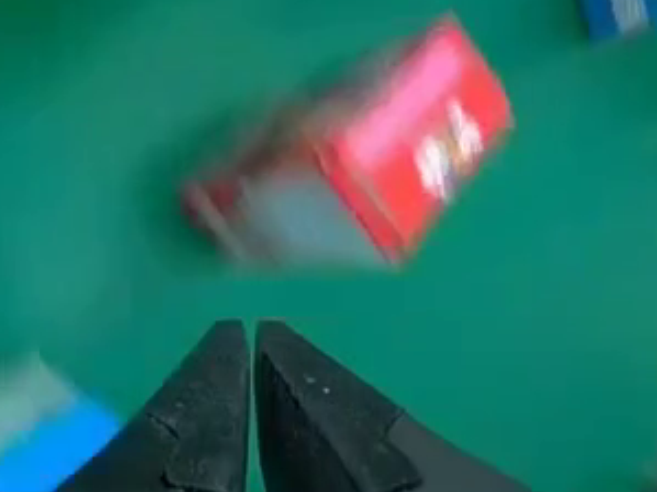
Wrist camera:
The range offset of the point at (425, 416) beyond the point at (126, 323) is 9.6 cm.
In this photo, of the point at (631, 207) and the point at (150, 255), the one closer to the camera is the point at (150, 255).
The image puts the point at (401, 277) at a depth of 38.8 cm.
The distance between the camera and the point at (392, 394) comes out to 38.5 cm.
